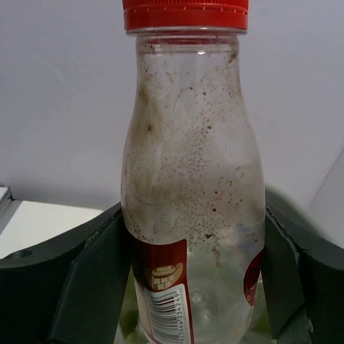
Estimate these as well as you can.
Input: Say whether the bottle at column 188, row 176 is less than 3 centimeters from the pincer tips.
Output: No.
